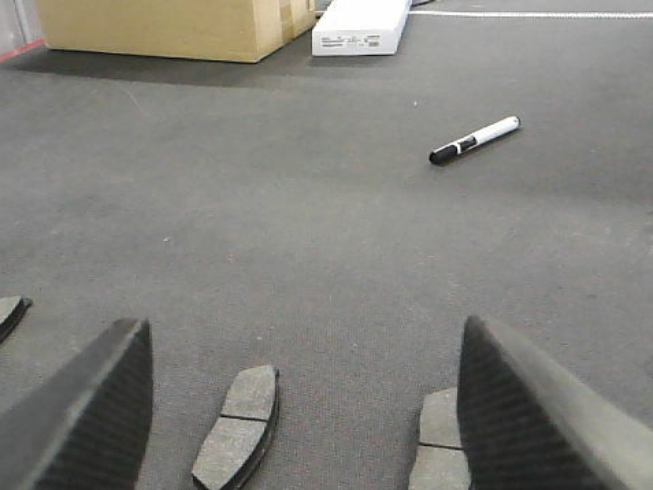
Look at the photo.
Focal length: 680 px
The surface at <646, 89> lies at roughly 89.9 cm from the camera.
The segment joining the surface at <141, 111> and the surface at <407, 440> has a length of 68.6 cm.
The estimated depth of the surface at <407, 440> from the camera is 42.9 cm.
Measured in 3D, the distance from the surface at <645, 464> to the surface at <368, 233> is 55.4 cm.
